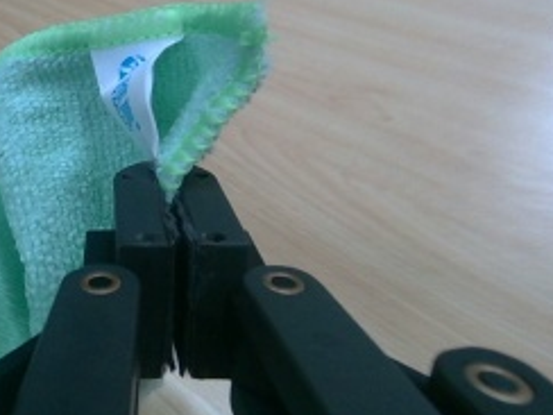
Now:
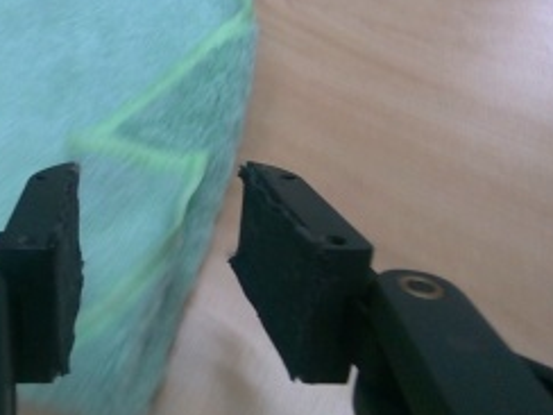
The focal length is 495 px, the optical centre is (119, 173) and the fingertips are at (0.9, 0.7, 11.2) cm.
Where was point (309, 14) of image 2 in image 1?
[362, 192]
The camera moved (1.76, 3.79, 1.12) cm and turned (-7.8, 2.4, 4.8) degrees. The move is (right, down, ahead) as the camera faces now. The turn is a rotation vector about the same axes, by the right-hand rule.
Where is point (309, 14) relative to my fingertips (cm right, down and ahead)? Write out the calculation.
Match in image 1: (362, 192)
Lens distortion: small
With the camera's turn undone = (362, 192) rotated by (7.8, -2.4, -4.8) degrees = (336, 105)
Shift in y = 105 - 14 = 91 px
Pixels from centre = 105 - 173 = -68 px
Depth = (focal length * move down - pixels from centre * move ahead) / shift = (495 * 3.79 - (-68) * 1.12) / 91 = (1876.05 - (-76.16)) / 91 = 1952.21 / 91 = 21.5 cm
Right of the camera = (x - centre x) * depth / focal length = (309 - 119) * 21.5 / 495 = 8.3 cm
Down from the camera = (y - centre y) * depth / focal length = (14 - 173) * 21.5 / 495 = -6.9 cm
Offset = (right, down, depth) - fingertips = (8.3, -6.9, 21.5) - (0.9, 0.7, 11.2) = (7.4, -7.6, 10.3) cm
Is that point where the fingertips would close? no
